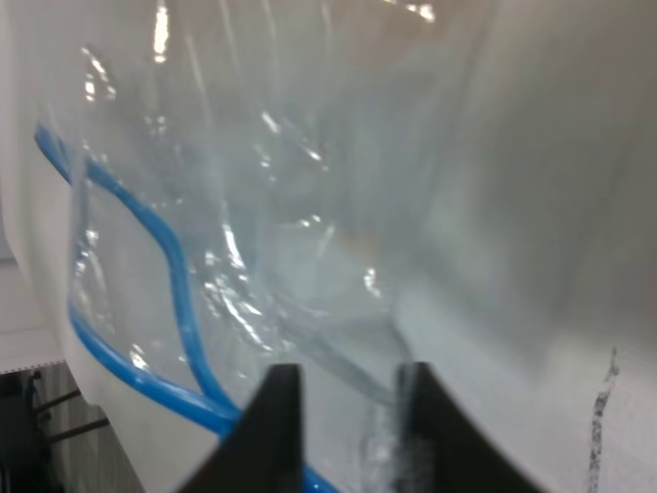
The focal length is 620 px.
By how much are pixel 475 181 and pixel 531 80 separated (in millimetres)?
25

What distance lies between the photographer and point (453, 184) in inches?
5.93

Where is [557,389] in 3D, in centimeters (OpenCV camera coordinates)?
(4.8, 2.9, 13.0)

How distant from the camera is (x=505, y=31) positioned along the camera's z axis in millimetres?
135

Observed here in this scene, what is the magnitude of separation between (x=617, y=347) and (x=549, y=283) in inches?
0.72

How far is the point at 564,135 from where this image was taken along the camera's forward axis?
124 millimetres

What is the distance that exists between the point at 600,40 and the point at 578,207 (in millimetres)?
31

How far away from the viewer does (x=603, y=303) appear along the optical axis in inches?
4.75

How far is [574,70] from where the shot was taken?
122 millimetres

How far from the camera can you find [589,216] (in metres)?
0.121

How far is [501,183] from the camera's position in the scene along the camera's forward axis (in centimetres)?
13.8

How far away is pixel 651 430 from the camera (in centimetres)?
9.1

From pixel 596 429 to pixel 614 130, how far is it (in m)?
0.054

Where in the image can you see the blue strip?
(180, 298)

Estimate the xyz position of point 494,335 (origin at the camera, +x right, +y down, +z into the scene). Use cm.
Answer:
(3.9, 2.0, 14.3)
